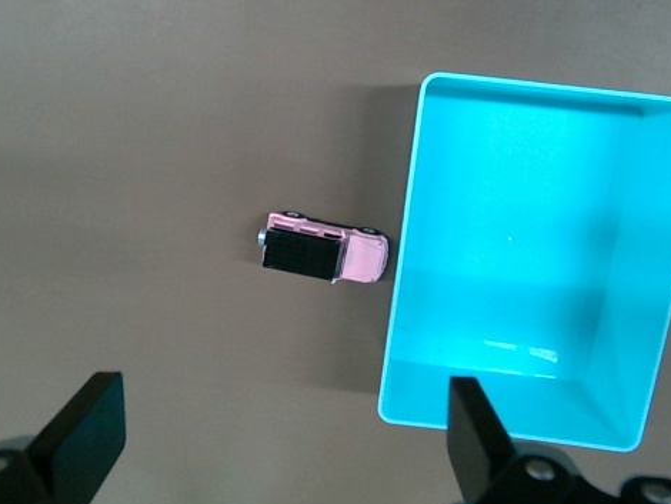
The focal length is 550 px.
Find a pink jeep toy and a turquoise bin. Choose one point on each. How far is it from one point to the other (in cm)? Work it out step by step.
Pink jeep toy: pixel (303, 246), depth ~ 51.1 cm
Turquoise bin: pixel (554, 196), depth ~ 53.3 cm
Offset in the image plane ~ 24.6 cm
Depth offset = 53.3 - 51.1 = 2.2 cm
Total distance = sqrt(offset in the image plane**2 + depth offset**2) = sqrt(24.6**2 + 2.2**2) = 24.7 cm
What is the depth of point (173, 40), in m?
0.534
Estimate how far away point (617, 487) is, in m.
0.580
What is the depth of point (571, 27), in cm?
50.9
